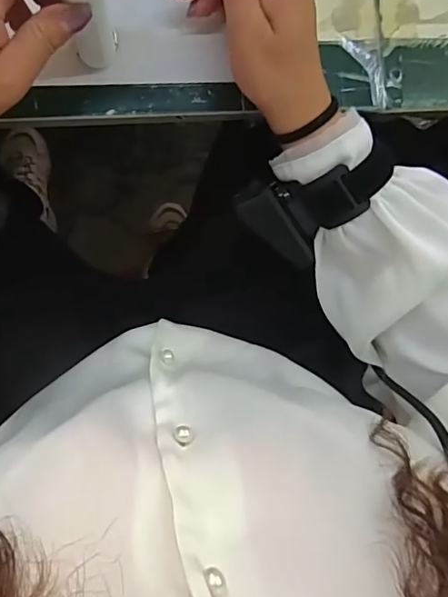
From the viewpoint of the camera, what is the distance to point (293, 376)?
14.58 inches

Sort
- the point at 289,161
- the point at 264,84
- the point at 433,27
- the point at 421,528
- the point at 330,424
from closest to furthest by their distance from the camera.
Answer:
the point at 421,528 → the point at 330,424 → the point at 264,84 → the point at 289,161 → the point at 433,27

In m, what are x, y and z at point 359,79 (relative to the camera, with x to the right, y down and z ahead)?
(0.099, -0.160, 0.355)

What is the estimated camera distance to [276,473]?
0.796 ft

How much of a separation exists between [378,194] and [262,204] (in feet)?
0.245

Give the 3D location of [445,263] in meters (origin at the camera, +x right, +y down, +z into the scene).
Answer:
(0.132, -0.023, 0.312)

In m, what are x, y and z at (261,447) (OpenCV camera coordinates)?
(0.017, 0.068, 0.253)

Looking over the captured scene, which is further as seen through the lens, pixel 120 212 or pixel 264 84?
pixel 120 212

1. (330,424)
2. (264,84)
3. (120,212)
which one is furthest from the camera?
(120,212)

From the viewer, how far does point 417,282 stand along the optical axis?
0.310 metres

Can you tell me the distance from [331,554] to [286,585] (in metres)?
0.021

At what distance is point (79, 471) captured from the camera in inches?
8.99

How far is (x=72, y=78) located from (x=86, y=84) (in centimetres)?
1.1

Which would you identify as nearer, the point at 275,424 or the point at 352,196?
the point at 275,424

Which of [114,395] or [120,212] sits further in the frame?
[120,212]

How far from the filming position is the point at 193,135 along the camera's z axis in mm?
1048

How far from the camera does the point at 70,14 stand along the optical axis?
24.3 centimetres

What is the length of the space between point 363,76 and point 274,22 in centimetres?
11.0

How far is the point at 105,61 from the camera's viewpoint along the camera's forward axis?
0.318 m

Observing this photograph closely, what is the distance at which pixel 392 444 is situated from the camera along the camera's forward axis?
0.790ft

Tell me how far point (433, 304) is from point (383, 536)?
16.8cm

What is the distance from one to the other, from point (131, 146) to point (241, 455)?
2.813ft

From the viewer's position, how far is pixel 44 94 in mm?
318
